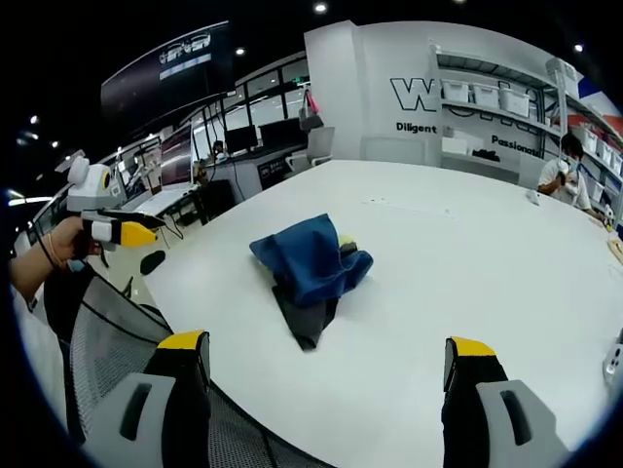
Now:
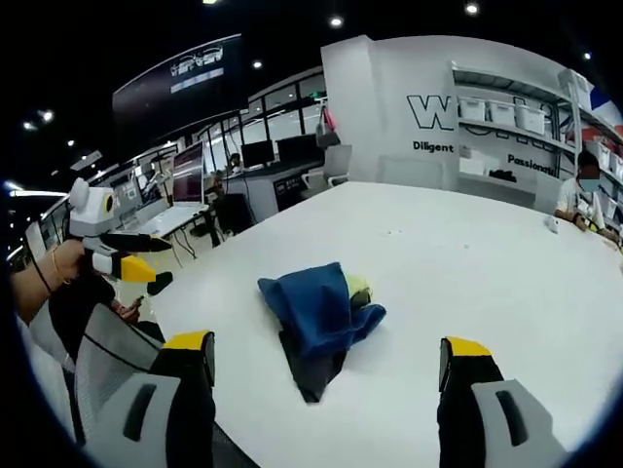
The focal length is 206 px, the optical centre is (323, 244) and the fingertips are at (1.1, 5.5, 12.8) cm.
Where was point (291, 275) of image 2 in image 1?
[283, 231]
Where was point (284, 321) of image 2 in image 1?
[278, 273]
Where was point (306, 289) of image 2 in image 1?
[298, 237]
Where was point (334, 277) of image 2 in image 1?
[323, 225]
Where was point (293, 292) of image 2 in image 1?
[287, 242]
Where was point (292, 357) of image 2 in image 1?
[286, 306]
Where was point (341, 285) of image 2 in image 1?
[330, 231]
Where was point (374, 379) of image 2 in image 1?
[366, 327]
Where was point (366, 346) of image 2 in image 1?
[356, 295]
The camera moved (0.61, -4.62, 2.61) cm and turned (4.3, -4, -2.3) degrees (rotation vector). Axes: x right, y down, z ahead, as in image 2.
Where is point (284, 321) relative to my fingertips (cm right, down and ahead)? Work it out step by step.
Same point in image 1: (278, 273)
Lens distortion: too large to triangulate
Depth ≈ 27.3 cm
Right of the camera ≈ -5.5 cm
Down from the camera ≈ 10.9 cm
Offset = (right, down, depth) − fingertips = (-5.5, 10.9, 27.3) − (1.1, 5.5, 12.8) = (-6.6, 5.4, 14.5) cm
Between the fingers? no
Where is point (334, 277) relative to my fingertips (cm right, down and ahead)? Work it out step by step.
Same point in image 1: (323, 225)
Lens distortion: small
With the camera's turn undone = (323, 225) rotated by (-4.3, 4, 2.3) degrees = (338, 241)
Shift in y = 241 − 277 = -36 px
Pixels from centre = 241 − 244 = -3 px
Depth = (focal length × move down − pixels from centre × move ahead) ÷ shift = (206 × (-4.62) − (-3) × 2.61) ÷ (-36) = (-951.72 − (-7.83)) ÷ (-36) = -943.89 ÷ (-36) = 26.2 cm
Right of the camera = (x − centre x) × depth ÷ focal length = (334 − 323) × 26.2 ÷ 206 = 1.4 cm
Down from the camera = (y − centre y) × depth ÷ focal length = (277 − 244) × 26.2 ÷ 206 = 4.2 cm
Offset = (right, down, depth) − fingertips = (1.4, 4.2, 26.2) − (1.1, 5.5, 12.8) = (0.3, -1.3, 13.4) cm
Between the fingers? no
